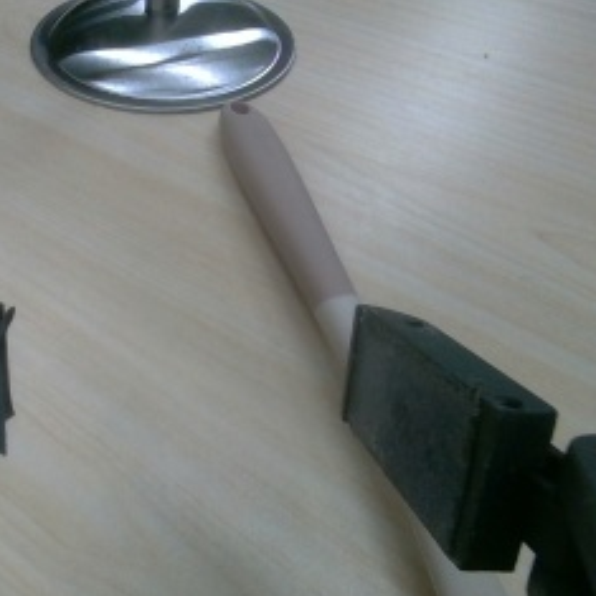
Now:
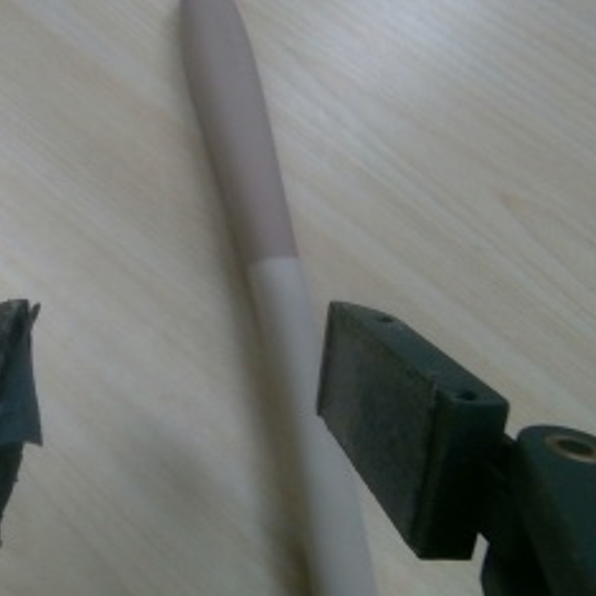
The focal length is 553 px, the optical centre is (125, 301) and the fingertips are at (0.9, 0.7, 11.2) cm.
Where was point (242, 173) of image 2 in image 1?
[294, 239]
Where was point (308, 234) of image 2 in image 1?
[360, 282]
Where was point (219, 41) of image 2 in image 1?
[256, 146]
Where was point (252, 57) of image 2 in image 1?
[287, 154]
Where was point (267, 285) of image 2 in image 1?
[334, 321]
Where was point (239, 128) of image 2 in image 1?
[285, 206]
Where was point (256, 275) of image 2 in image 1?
[323, 315]
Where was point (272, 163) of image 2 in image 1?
[319, 228]
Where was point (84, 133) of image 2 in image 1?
[156, 229]
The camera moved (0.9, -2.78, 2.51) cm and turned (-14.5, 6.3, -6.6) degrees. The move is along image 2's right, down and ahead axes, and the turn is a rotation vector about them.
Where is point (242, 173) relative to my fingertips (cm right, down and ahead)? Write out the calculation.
Same point in image 1: (294, 239)
Lens distortion: small
Without the rotation = (294, 239) rotated by (14.5, -6.3, 6.6) degrees = (251, 112)
Disparity in y = 112 − 173 = -61 px
Pixels from centre = 112 − 301 = -189 px
Depth = (focal length × move down − pixels from centre × move ahead) / disparity = (553 × (-2.78) − (-189) × 2.51) / (-61) = (-1537.34 − (-474.39)) / (-61) = -1062.95 / (-61) = 17.4 cm
Right of the camera = (x − centre x) × depth / focal length = (242 − 125) × 17.4 / 553 = 3.7 cm
Down from the camera = (y − centre y) × depth / focal length = (173 − 301) × 17.4 / 553 = -4.0 cm
From the fingertips = (right, down, depth) − fingertips = (3.7, -4.0, 17.4) − (0.9, 0.7, 11.2) = (2.8, -4.7, 6.2) cm
Between the fingers? no
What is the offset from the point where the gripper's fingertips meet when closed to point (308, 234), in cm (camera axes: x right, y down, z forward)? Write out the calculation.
Same point in image 1: (360, 282)
Lens distortion: small
Without the rotation = (360, 282) rotated by (14.5, -6.3, 6.6) degrees = (306, 166)
Disparity in y = 166 − 234 = -68 px
Pixels from centre = 166 − 301 = -135 px
Depth = (focal length × move down − pixels from centre × move ahead) / disparity = (553 × (-2.78) − (-135) × 2.51) / (-68) = (-1537.34 − (-338.85)) / (-68) = -1198.49 / (-68) = 17.6 cm
Right of the camera = (x − centre x) × depth / focal length = (308 − 125) × 17.6 / 553 = 5.8 cm
Down from the camera = (y − centre y) × depth / focal length = (234 − 301) × 17.6 / 553 = -2.1 cm
From the fingertips = (right, down, depth) − fingertips = (5.8, -2.1, 17.6) − (0.9, 0.7, 11.2) = (4.9, -2.8, 6.4) cm
Between the fingers? no
